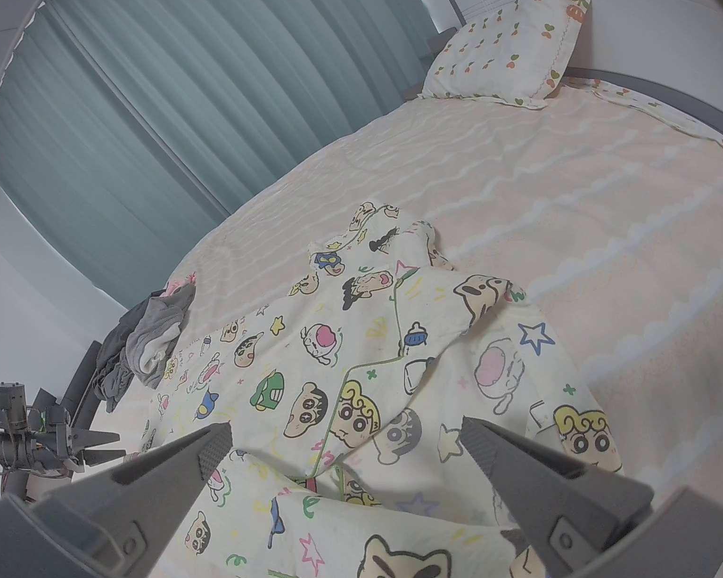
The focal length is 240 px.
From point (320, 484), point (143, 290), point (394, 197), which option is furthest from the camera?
point (143, 290)

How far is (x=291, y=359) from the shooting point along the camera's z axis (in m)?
0.244

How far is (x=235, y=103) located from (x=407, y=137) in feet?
3.838

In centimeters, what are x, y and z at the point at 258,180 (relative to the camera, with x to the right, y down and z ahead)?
(-64.4, -70.1, 140.8)

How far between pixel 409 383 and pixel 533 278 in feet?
0.432

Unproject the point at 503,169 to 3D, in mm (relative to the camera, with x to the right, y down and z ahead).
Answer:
(191, -160, 288)

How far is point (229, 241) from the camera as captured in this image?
808mm

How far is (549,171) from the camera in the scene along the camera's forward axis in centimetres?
24.1

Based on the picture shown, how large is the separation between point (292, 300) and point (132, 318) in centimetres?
76.0

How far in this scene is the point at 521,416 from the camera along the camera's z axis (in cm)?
12.0

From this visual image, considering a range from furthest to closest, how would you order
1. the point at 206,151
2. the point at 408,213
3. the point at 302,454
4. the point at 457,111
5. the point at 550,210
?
the point at 206,151 > the point at 457,111 > the point at 408,213 > the point at 550,210 > the point at 302,454

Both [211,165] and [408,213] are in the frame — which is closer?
[408,213]

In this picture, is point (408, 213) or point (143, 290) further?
point (143, 290)

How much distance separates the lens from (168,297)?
0.546m

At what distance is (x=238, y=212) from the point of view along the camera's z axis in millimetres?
1162

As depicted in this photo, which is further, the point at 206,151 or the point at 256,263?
the point at 206,151

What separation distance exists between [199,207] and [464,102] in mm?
1609

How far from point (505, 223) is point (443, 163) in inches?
8.22

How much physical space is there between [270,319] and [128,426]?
19.04 inches

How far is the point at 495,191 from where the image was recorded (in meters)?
0.268

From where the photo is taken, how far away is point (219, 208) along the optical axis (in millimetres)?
1444

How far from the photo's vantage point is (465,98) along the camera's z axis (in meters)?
0.617

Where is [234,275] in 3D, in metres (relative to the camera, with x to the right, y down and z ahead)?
(-0.293, -0.034, 0.522)
